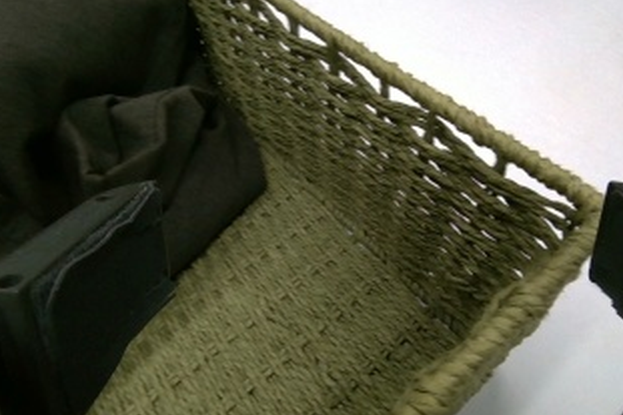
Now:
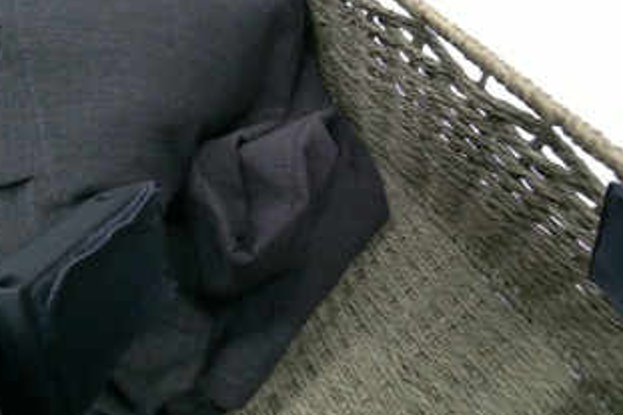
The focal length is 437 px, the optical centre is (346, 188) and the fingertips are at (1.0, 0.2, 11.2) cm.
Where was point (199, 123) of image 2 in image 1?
[67, 74]
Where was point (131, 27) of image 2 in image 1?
out of view
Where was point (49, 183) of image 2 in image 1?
out of view
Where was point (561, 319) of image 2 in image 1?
[414, 259]
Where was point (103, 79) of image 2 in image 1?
out of view
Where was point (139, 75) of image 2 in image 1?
[6, 25]
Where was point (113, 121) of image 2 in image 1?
out of view
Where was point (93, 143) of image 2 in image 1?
out of view
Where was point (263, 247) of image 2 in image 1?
[116, 172]
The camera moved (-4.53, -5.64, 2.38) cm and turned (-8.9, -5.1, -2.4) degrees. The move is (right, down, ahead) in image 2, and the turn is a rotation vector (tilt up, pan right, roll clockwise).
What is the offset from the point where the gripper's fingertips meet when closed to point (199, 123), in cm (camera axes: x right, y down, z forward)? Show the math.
Same point in image 1: (67, 74)
Lens distortion: small
Corrected for the turn = (67, 74) rotated by (8.9, 5.1, 2.4) degrees = (112, -5)
Shift in y = -5 − 123 = -128 px
Pixels from centre = -5 − 188 = -193 px
Depth = (focal length × move down − pixels from centre × move ahead) ÷ shift = (437 × (-5.64) − (-193) × 2.38) ÷ (-128) = (-2464.68 − (-459.34)) ÷ (-128) = -2005.34 ÷ (-128) = 15.7 cm
Right of the camera = (x − centre x) × depth ÷ focal length = (199 − 346) × 15.7 ÷ 437 = -5.3 cm
Down from the camera = (y − centre y) × depth ÷ focal length = (123 − 188) × 15.7 ÷ 437 = -2.3 cm
From the fingertips = (right, down, depth) − fingertips = (-5.3, -2.3, 15.7) − (1.0, 0.2, 11.2) = (-6.3, -2.5, 4.5) cm
Between the fingers? no
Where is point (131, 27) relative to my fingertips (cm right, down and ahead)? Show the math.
Same point in image 1: out of view, so can't triangulate
Depth ≈ 14.5 cm
Right of the camera = (x − centre x) × depth ÷ focal length = (131 − 346) × 14.5 ÷ 437 = -7.1 cm
Down from the camera = (y − centre y) × depth ÷ focal length = (27 − 188) × 14.5 ÷ 437 = -5.3 cm
From the fingertips = (right, down, depth) − fingertips = (-7.1, -5.3, 14.5) − (1.0, 0.2, 11.2) = (-8.1, -5.5, 3.3) cm
Between the fingers? no
